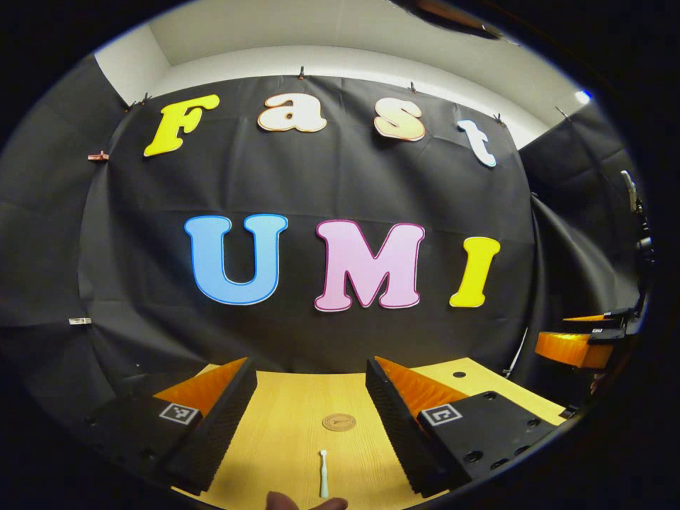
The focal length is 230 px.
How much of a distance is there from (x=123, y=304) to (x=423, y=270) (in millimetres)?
1069

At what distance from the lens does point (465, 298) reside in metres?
0.762

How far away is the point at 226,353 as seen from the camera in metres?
0.686

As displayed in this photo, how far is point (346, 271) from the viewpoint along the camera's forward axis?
69.6 cm

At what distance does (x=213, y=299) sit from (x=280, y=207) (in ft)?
1.292

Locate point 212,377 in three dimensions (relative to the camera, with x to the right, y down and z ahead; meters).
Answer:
(-0.072, 0.082, 0.097)

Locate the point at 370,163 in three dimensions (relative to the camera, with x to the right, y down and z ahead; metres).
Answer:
(0.110, -0.355, 0.715)

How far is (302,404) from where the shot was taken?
1.802 ft

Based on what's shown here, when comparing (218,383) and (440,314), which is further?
(440,314)

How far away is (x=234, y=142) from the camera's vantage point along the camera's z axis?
632 mm

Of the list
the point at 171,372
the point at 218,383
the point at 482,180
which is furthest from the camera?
the point at 482,180

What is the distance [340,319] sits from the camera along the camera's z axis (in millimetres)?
714

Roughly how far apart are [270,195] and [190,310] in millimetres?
507

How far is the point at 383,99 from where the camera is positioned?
722 mm

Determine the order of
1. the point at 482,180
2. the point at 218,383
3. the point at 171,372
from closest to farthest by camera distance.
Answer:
the point at 218,383 < the point at 171,372 < the point at 482,180

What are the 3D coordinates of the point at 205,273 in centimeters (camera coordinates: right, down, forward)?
(-40.8, 6.2, 60.0)

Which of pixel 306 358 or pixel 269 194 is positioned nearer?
pixel 269 194

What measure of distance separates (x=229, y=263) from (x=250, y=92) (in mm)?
794

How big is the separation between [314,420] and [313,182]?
0.812m

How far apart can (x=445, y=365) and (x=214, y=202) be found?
113.8 cm

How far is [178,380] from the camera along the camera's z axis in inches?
22.77

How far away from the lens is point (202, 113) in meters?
0.609

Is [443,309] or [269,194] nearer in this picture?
[269,194]
